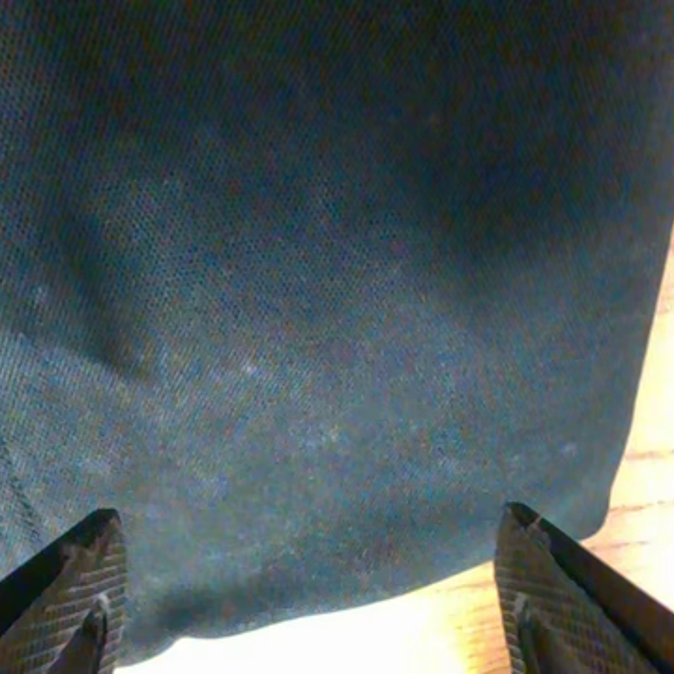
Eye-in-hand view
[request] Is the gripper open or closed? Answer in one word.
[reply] Open
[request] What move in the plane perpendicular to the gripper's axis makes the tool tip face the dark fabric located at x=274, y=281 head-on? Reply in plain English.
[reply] Go 0.3in to the left and 1.0in up.
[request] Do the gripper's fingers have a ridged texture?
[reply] Yes, the fingers have ridges on them.
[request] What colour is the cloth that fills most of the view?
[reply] Dark blue-grey
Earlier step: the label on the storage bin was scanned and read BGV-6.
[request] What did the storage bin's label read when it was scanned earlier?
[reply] BGV-6
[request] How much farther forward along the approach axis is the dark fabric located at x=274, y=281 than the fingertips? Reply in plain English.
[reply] About 2.1in along the axis.
